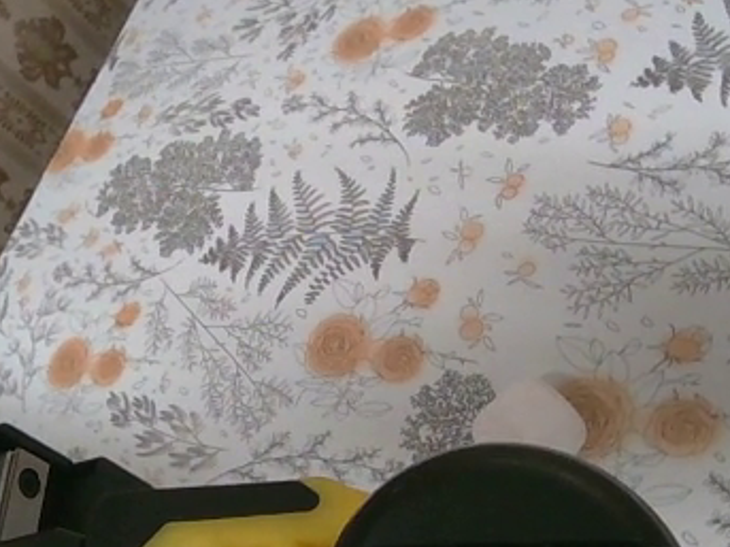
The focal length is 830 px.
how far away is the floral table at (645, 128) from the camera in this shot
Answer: ~17.8 in
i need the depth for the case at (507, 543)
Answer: ~4.1 in
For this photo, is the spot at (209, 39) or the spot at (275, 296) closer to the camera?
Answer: the spot at (275, 296)
